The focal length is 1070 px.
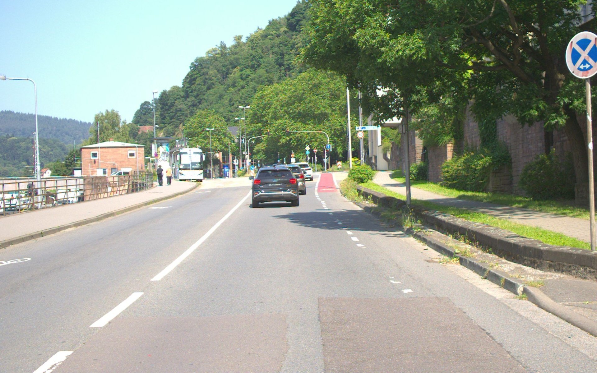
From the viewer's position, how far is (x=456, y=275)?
1506 centimetres

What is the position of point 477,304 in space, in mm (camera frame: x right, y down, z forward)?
(2001, 1339, 11813)

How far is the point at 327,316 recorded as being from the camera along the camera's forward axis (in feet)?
35.3

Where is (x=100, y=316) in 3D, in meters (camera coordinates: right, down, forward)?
(-2.03, 1.38, 11.02)

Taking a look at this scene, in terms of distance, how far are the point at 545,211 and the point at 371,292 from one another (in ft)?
43.5

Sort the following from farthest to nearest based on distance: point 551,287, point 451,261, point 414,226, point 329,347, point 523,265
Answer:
point 414,226, point 451,261, point 523,265, point 551,287, point 329,347

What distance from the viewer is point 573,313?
10.6 metres

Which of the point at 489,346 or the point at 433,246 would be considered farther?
the point at 433,246

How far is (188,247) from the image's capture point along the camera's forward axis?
20832 millimetres

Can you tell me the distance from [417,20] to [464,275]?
8.83m

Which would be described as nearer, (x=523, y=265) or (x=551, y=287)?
(x=551, y=287)

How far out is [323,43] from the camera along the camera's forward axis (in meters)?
27.6

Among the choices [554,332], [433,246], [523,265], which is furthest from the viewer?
[433,246]

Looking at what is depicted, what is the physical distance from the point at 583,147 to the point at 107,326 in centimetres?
1968

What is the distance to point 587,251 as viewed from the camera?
1501cm

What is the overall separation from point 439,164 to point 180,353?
1823 inches

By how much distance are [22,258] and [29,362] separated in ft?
40.8

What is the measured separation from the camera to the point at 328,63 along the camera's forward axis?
92.5 feet

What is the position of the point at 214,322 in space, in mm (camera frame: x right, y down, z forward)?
(-816, 1373, 10525)

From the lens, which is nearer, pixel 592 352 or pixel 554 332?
pixel 592 352

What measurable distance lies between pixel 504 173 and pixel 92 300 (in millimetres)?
27625

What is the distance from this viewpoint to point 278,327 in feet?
32.9

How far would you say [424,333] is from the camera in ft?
32.0
